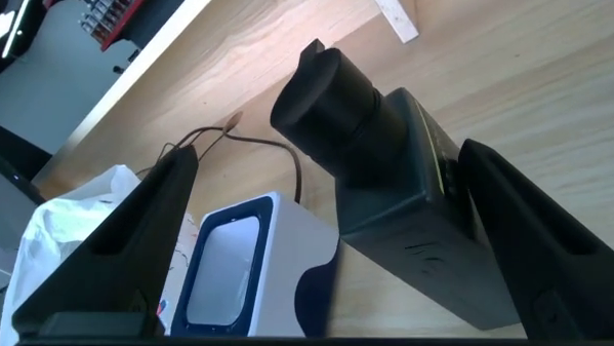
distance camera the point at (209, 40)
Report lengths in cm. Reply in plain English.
Relative to the camera, the point at (209, 40) sits at a depth of 49.4 cm.
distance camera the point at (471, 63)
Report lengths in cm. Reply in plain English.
Relative to the camera, the point at (471, 63) sits at a depth of 25.5 cm.
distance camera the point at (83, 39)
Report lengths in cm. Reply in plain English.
Relative to the camera, the point at (83, 39) sits at a depth of 491.5 cm.
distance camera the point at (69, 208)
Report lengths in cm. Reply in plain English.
Relative to the camera, the point at (69, 208) sits at a depth of 40.3 cm.
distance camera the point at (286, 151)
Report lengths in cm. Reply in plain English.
Relative to the camera, the point at (286, 151) sits at a depth of 37.8 cm.
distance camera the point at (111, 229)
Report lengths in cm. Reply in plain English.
Relative to the camera, the point at (111, 229) sits at a depth of 8.0 cm.
